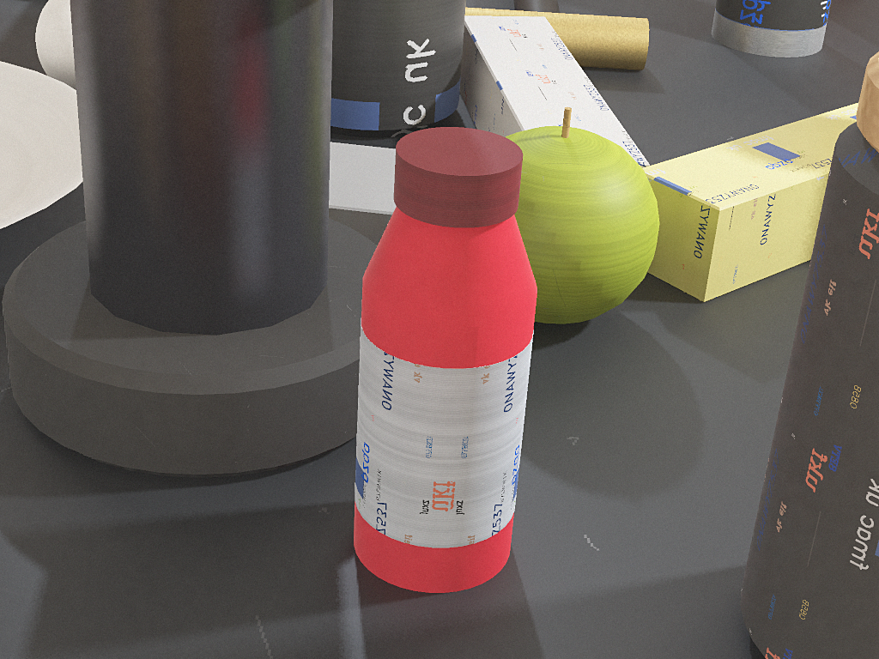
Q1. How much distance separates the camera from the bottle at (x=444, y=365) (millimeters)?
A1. about 334 millimetres

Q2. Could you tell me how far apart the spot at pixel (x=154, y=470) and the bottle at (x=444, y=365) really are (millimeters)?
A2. about 111 millimetres

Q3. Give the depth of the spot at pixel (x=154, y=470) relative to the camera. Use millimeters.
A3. about 401 millimetres

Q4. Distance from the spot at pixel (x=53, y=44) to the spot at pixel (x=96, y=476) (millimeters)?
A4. about 287 millimetres

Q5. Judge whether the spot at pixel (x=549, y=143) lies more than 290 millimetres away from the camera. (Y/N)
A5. Y

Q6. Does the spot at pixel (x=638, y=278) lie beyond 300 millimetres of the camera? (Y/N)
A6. Y

